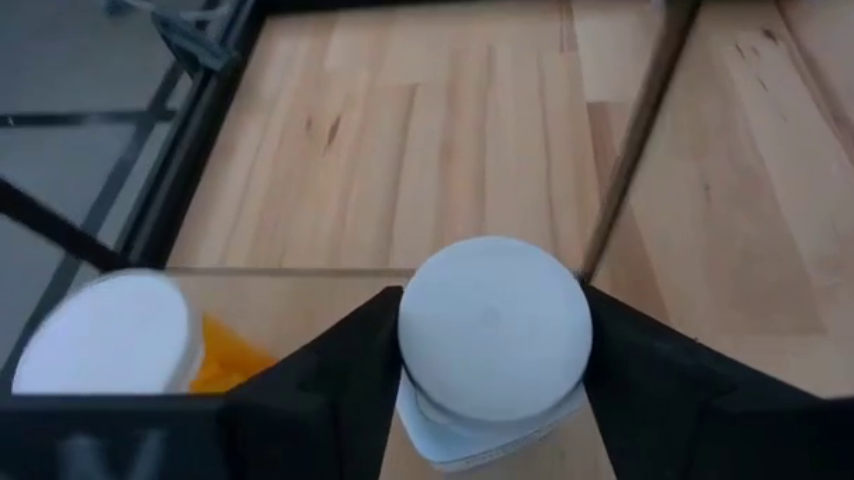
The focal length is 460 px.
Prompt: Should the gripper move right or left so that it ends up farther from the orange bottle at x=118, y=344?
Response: Right.

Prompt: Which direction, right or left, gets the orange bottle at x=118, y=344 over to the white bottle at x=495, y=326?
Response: Right.

